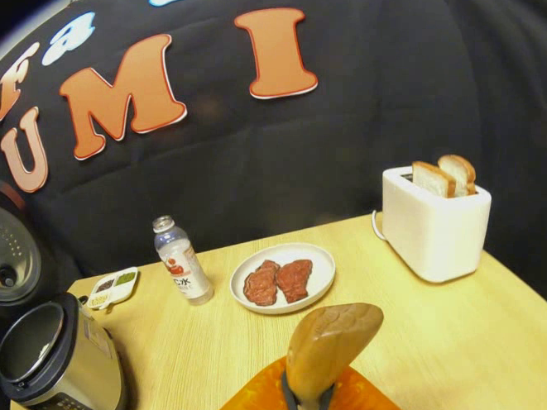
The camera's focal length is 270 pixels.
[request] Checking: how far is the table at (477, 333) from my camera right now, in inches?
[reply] 8.8
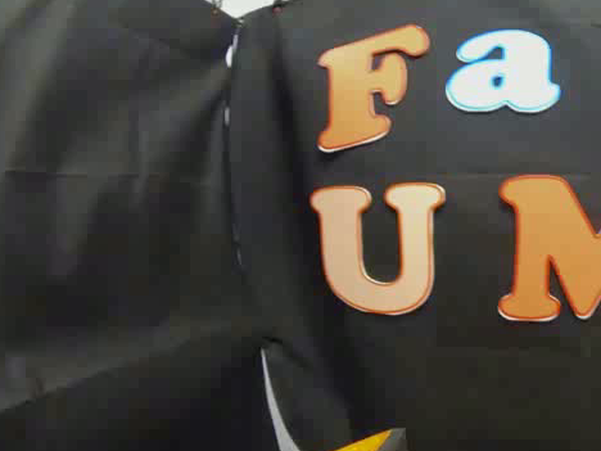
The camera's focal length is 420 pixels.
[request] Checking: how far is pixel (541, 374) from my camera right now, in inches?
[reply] 25.0
